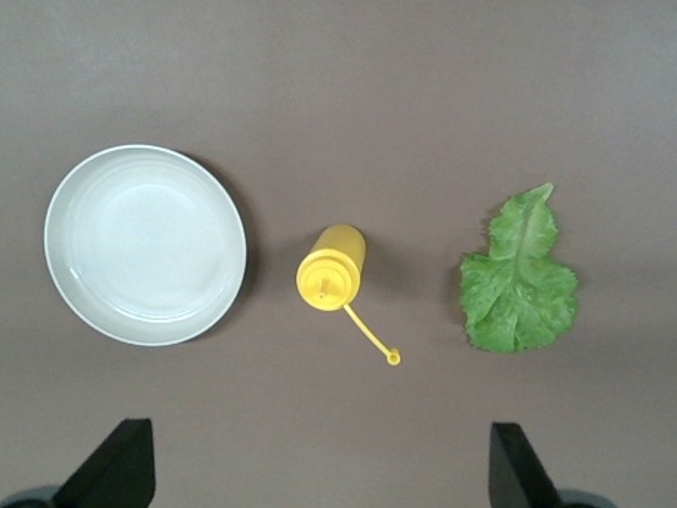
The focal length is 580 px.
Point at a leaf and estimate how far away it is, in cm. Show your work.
Position in the image: (517, 295)
Opposite edges: (499, 215), (533, 347)
Span in the image = sqrt((533 - 499)**2 + (347 - 215)**2) = 136 px
Actual span ~ 13.5 cm
Depth = focal length * actual span / span in the image = 580 * 13.5 / 136 = 57.6 cm
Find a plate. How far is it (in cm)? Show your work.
Position in the image: (145, 239)
Opposite edges: (45, 245), (245, 245)
Span in the image = 245 - 45 = 200 px
Actual span ~ 19.6 cm
Depth = focal length * actual span / span in the image = 580 * 19.6 / 200 = 56.8 cm
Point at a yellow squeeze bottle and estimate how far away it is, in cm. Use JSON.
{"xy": [329, 270], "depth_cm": 41.7}
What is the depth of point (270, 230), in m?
0.57
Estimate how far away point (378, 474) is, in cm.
60.7
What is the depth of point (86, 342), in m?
0.59
